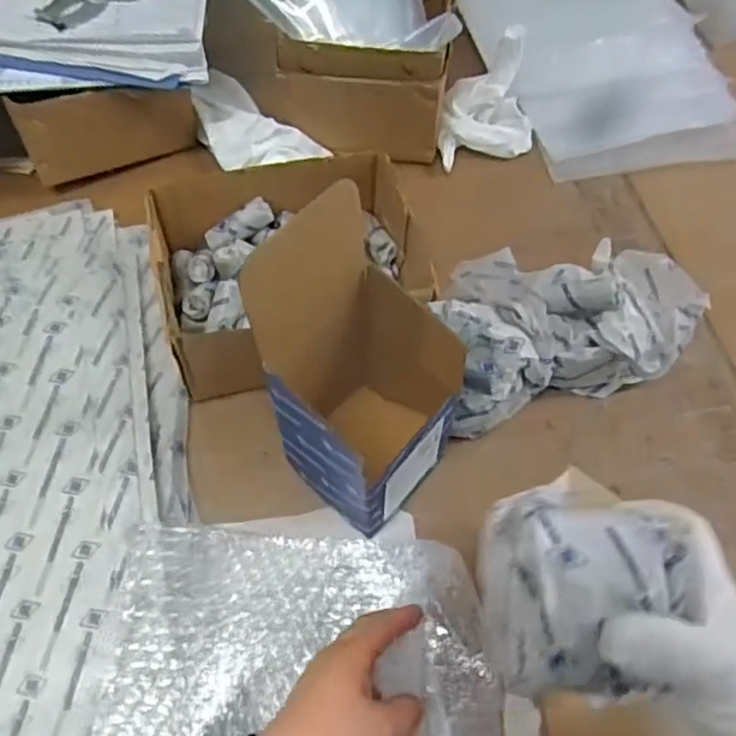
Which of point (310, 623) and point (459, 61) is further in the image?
point (459, 61)

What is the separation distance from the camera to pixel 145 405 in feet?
1.72

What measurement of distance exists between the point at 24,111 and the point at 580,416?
0.52 metres

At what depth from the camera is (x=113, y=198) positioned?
2.114 feet

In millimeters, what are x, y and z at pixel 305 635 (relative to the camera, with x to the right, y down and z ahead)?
(-42, 179, 462)

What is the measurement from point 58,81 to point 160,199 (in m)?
0.13

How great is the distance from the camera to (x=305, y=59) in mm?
602

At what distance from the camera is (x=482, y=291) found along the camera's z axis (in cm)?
52.3

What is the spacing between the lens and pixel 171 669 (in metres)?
0.43

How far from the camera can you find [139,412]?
52.0 centimetres

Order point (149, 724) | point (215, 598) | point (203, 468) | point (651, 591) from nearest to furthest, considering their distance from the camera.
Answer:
1. point (651, 591)
2. point (149, 724)
3. point (215, 598)
4. point (203, 468)

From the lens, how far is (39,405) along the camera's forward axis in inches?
20.44

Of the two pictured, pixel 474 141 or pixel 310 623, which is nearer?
pixel 310 623

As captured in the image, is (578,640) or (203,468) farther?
(203,468)

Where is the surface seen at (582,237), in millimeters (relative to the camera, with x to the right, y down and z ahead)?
(205, -125, 659)

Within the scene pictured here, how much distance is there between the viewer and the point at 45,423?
0.51 m

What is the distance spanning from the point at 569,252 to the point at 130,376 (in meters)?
0.41

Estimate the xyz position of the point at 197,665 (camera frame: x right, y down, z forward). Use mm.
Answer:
(-108, 188, 438)

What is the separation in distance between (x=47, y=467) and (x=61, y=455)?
0.01m

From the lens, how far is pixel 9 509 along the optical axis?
0.48 meters

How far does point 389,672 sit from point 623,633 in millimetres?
194

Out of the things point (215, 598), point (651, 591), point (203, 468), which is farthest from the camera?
point (203, 468)

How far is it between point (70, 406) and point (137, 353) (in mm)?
64
